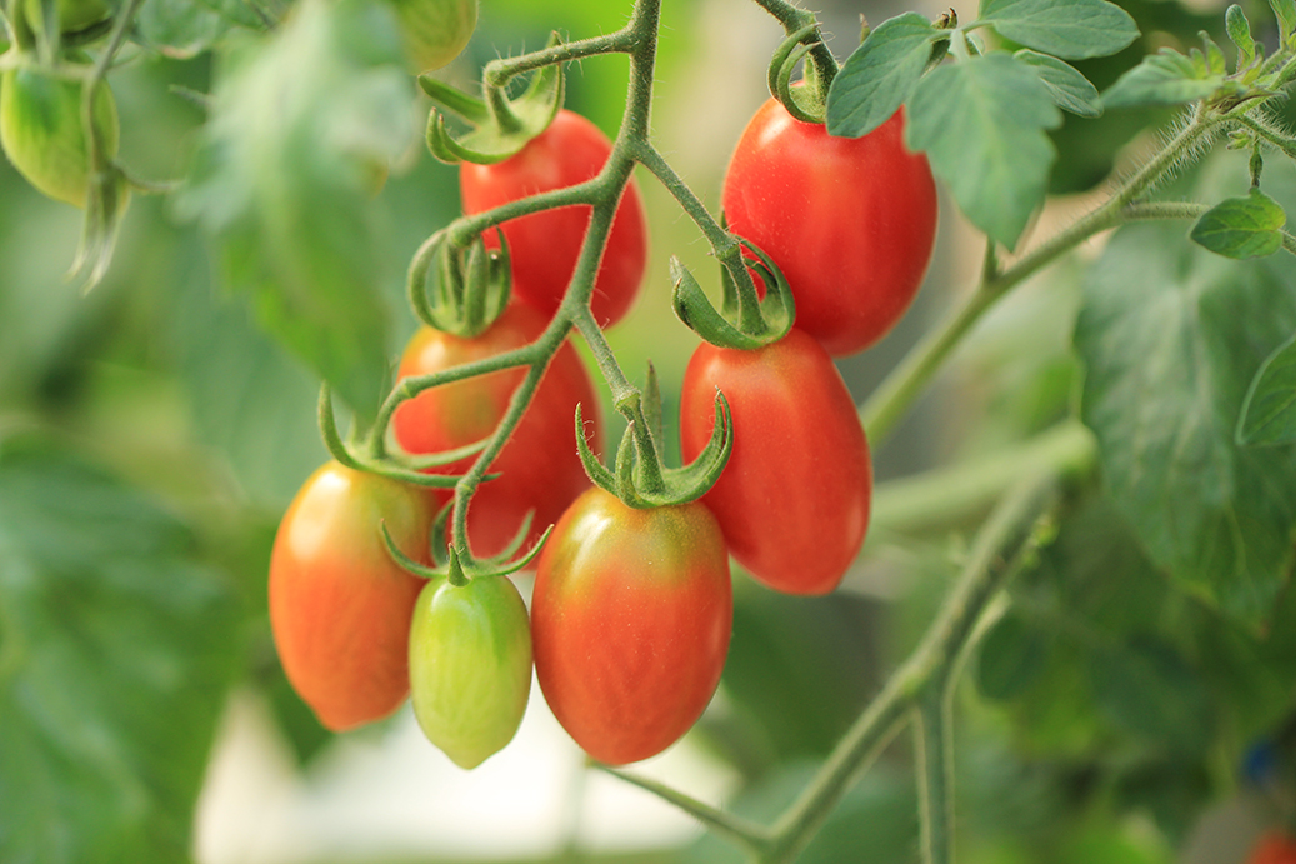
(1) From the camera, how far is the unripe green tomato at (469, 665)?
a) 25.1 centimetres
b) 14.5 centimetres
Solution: a
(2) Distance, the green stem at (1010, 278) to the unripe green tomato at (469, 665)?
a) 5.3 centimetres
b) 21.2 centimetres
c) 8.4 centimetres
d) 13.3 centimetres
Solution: d
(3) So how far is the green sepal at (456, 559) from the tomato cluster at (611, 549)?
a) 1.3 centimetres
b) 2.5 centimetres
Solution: b
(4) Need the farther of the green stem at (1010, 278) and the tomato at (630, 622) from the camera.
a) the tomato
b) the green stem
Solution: b
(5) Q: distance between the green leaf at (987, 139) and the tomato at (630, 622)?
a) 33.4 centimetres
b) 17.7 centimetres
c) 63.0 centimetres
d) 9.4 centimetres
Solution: d
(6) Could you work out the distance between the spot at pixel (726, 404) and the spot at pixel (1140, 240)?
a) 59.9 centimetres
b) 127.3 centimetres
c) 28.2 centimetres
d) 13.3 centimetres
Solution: d
